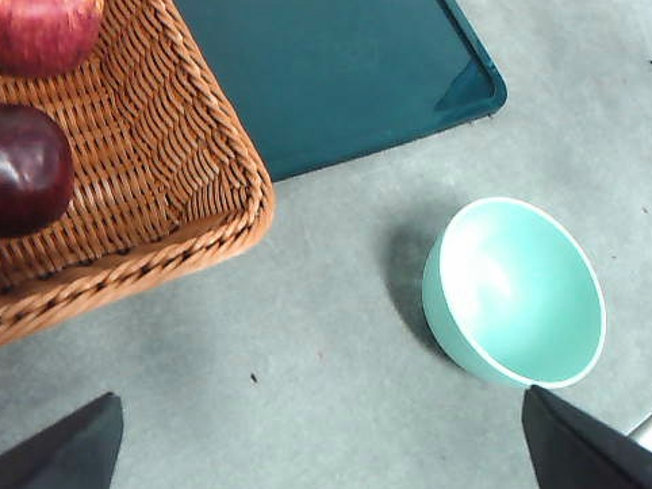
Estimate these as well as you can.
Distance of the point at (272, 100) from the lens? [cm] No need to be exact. Approximately 41 cm.
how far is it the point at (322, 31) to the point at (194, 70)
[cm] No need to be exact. Approximately 17 cm.
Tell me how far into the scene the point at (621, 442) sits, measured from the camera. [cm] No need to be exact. Approximately 10 cm.
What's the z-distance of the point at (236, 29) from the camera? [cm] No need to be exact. Approximately 42 cm.
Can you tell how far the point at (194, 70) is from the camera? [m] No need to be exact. Approximately 0.32 m.
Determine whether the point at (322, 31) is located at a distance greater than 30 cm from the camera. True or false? True.
